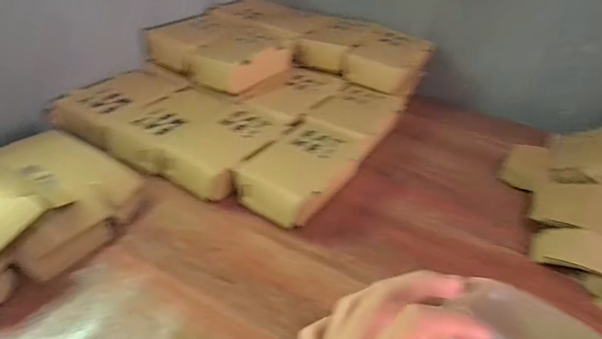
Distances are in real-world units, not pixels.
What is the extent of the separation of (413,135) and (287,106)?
0.19m

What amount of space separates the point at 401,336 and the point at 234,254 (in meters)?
0.27

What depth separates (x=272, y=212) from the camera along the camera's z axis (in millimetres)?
455

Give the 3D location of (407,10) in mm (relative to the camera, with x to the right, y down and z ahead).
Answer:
(203, -303, 797)

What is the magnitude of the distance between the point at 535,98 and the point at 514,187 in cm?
26.9

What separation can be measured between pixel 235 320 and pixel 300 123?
11.40 inches

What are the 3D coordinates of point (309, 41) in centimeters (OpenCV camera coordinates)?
(1.5, -21.3, 69.8)

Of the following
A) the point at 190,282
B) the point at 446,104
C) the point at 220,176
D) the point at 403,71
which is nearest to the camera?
the point at 190,282

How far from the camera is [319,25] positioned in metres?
0.75

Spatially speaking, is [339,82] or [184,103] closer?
[184,103]

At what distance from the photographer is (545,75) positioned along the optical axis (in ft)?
2.32

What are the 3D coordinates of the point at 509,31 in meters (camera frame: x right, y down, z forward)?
(0.361, -0.238, 0.721)

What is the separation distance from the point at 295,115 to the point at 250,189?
6.33 inches

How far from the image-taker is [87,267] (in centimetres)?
41.4

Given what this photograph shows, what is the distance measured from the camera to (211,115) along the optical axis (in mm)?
562

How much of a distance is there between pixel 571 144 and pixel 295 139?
35.9 centimetres

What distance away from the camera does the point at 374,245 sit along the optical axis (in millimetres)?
464

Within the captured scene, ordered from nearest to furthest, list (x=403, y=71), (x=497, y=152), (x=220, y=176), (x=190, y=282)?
(x=190, y=282), (x=220, y=176), (x=497, y=152), (x=403, y=71)

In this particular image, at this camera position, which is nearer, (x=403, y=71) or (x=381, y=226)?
(x=381, y=226)

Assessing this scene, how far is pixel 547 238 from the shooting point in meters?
0.44

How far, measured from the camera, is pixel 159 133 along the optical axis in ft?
1.72

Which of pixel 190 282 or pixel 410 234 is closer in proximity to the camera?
pixel 190 282

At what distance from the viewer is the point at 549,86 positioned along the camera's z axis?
2.318 ft
